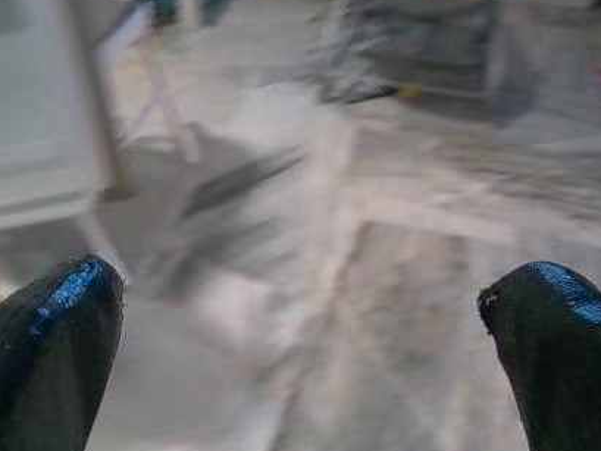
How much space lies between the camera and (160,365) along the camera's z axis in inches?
38.68

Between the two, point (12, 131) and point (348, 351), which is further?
point (348, 351)

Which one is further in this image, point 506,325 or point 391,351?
point 391,351

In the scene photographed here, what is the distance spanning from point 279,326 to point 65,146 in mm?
474

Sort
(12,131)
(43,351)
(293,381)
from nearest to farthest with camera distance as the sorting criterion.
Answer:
(43,351) → (12,131) → (293,381)

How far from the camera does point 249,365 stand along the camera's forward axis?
99.0 centimetres

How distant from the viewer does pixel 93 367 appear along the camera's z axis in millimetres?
82

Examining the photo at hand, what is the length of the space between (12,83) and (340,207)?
722mm

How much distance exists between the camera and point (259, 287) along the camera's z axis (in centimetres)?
112.2

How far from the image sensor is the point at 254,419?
0.918 meters

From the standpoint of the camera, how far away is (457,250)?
1.219 m

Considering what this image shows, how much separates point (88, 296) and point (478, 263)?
1176mm

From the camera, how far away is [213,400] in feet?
3.085

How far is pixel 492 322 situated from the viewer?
0.347 feet

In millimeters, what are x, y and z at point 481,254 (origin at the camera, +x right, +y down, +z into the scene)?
(356, 59, 1212)

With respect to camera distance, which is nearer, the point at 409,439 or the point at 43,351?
the point at 43,351

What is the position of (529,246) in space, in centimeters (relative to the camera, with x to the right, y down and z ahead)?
(46.0, 4.3, 124.1)

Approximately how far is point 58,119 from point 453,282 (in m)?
0.756

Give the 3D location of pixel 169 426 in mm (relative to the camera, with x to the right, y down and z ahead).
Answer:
(-203, 313, 903)

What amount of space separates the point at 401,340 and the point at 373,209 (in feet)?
1.136

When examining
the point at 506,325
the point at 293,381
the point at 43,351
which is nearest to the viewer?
the point at 43,351

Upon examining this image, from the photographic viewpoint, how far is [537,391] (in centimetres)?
8.8

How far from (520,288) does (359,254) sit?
1.105 meters
